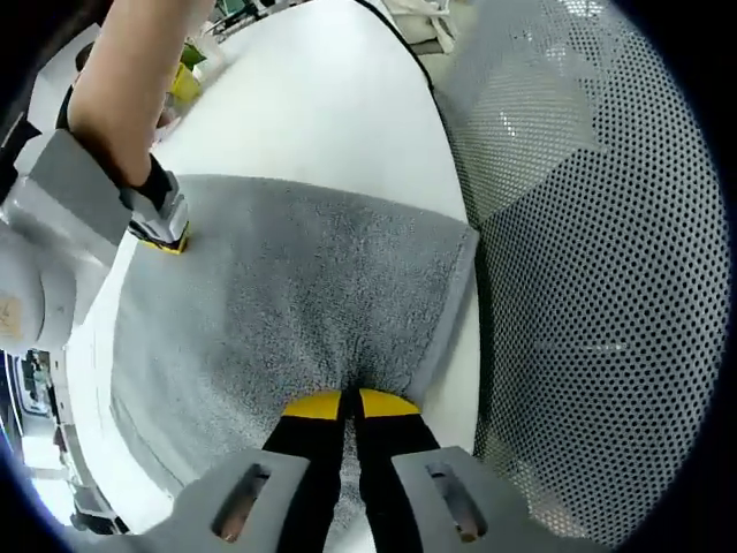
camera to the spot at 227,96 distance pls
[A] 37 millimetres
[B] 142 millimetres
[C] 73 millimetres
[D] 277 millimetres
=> D
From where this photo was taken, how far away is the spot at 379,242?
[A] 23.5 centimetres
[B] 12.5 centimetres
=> B
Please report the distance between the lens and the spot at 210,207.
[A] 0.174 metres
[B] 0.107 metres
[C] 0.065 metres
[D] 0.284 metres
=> A
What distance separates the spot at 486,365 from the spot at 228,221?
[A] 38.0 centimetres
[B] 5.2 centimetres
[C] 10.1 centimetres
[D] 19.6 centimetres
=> D
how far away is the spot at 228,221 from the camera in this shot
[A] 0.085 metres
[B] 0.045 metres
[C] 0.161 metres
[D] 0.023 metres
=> C
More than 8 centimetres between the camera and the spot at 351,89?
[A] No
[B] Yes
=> B
